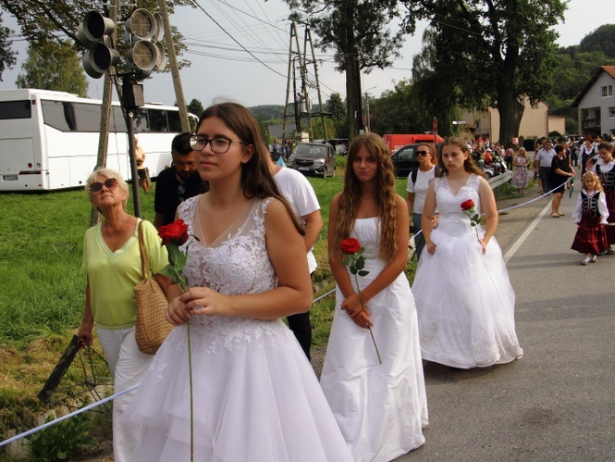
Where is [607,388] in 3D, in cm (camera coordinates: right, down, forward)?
(232, 122, 498)

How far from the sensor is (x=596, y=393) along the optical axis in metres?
4.90

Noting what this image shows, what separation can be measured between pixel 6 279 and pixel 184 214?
20.2 feet

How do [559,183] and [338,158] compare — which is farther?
[338,158]

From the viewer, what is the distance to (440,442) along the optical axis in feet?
14.0

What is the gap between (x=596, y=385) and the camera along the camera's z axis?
505 centimetres

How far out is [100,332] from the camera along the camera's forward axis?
400 centimetres

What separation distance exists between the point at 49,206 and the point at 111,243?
14215mm

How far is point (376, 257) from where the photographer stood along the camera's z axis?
170 inches

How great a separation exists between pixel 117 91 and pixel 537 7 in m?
38.9

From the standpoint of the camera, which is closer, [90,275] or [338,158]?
[90,275]

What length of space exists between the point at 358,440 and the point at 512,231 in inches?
459

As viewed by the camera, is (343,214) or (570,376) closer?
(343,214)

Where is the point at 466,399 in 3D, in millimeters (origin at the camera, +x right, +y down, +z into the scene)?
(1230, 1302, 4972)

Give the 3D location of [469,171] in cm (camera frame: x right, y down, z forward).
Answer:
(158, -58, 629)

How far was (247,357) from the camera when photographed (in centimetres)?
247

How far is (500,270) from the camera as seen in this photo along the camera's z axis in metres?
6.14

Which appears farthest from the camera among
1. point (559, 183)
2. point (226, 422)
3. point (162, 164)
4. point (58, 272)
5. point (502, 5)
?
point (502, 5)

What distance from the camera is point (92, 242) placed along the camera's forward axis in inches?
158

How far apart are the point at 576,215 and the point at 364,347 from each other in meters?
8.28

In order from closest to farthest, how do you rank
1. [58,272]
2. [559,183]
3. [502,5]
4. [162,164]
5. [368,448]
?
[368,448] → [58,272] → [559,183] → [162,164] → [502,5]

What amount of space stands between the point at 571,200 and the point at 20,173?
1834 cm

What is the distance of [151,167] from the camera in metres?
28.7
